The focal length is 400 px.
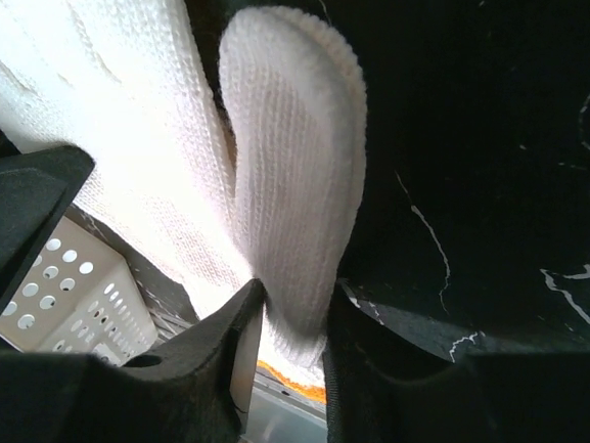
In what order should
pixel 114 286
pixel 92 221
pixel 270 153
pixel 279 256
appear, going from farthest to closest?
pixel 114 286, pixel 92 221, pixel 279 256, pixel 270 153

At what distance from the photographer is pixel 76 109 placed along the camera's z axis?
13.4 centimetres

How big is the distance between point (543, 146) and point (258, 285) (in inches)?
3.52

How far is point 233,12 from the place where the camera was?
0.278 feet

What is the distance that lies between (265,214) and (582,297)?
0.077 meters

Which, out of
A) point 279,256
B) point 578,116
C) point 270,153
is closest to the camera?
point 578,116

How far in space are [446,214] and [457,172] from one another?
1.3 cm

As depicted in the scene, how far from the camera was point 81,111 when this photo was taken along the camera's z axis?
0.132 meters

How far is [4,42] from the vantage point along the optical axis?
0.125m

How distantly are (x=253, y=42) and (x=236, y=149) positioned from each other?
0.107 feet

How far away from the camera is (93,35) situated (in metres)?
0.101

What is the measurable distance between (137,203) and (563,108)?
146 mm

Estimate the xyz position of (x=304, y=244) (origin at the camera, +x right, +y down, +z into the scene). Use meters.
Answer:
(0.002, 0.006, 0.104)

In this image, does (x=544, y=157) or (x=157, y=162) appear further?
(x=157, y=162)

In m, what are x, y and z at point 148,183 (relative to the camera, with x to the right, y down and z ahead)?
(-0.053, -0.014, 0.145)

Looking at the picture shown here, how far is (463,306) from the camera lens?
0.112 meters

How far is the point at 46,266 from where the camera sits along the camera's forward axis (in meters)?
0.268

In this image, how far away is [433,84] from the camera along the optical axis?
0.072 metres

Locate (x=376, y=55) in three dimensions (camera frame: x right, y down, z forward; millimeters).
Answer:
(15, -31, 74)

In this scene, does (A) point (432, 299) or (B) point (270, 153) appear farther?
(A) point (432, 299)

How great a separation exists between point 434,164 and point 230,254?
0.085 m

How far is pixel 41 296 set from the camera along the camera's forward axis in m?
0.260

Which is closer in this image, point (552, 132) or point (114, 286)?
point (552, 132)
